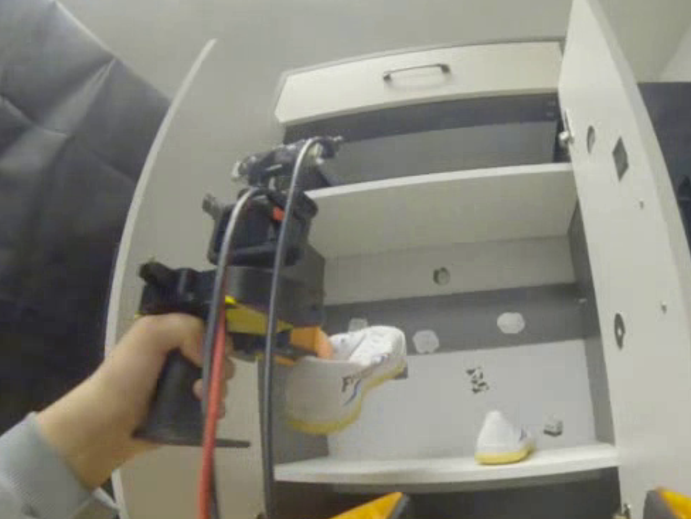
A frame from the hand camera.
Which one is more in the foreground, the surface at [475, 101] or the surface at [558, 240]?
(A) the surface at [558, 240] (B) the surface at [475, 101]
(B) the surface at [475, 101]
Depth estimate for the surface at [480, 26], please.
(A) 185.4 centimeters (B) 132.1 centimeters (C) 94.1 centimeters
(A) 185.4 centimeters
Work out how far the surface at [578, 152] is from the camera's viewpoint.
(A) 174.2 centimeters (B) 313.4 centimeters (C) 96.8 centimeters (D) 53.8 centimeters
(D) 53.8 centimeters
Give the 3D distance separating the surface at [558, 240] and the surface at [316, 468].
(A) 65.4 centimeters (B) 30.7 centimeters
(A) 65.4 centimeters
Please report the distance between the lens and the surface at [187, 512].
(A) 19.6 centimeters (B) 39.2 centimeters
(B) 39.2 centimeters
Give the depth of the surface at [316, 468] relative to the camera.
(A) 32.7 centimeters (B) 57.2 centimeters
(B) 57.2 centimeters
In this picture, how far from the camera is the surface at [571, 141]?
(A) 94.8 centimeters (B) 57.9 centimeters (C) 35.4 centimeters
(B) 57.9 centimeters
